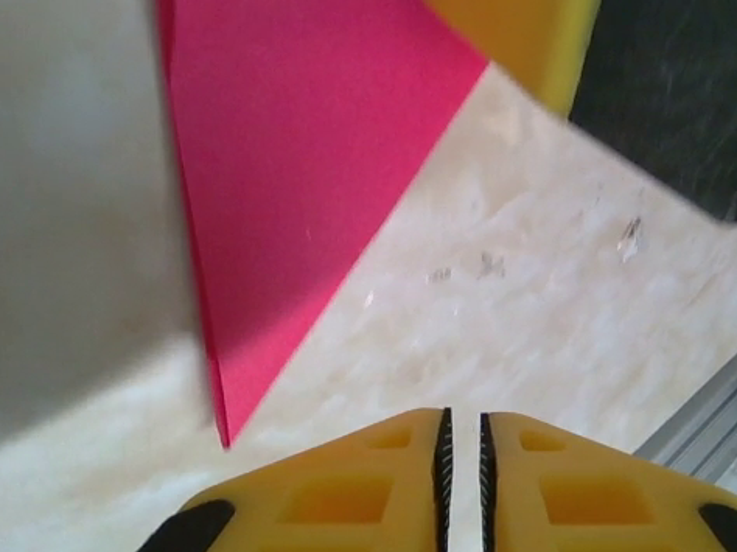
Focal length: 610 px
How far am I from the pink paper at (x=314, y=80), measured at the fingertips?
65 mm

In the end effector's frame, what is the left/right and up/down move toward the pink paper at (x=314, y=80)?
27 mm to the left and 47 mm up

